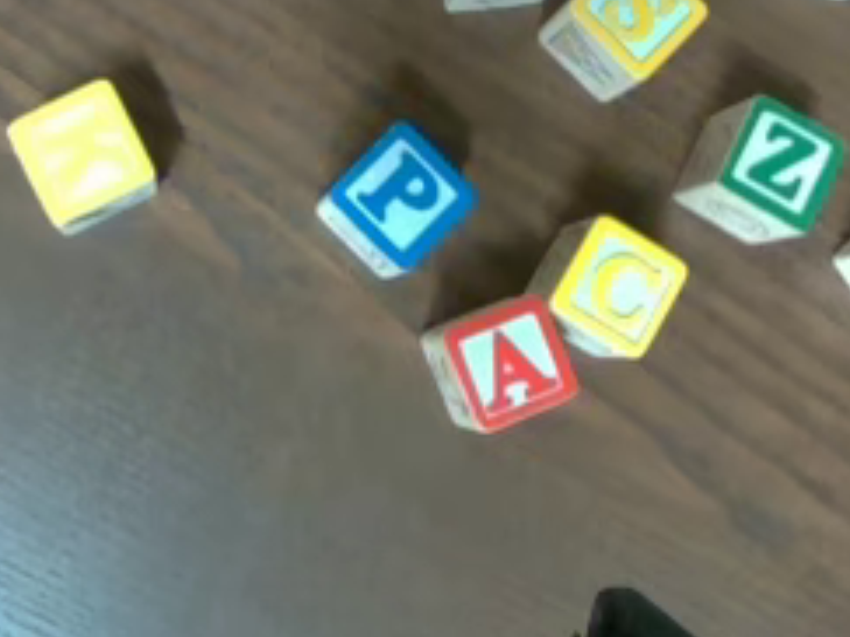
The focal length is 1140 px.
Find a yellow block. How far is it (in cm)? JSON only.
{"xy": [78, 148], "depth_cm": 30.2}
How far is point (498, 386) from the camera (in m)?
0.30
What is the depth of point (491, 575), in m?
0.33
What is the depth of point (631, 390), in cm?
33.8
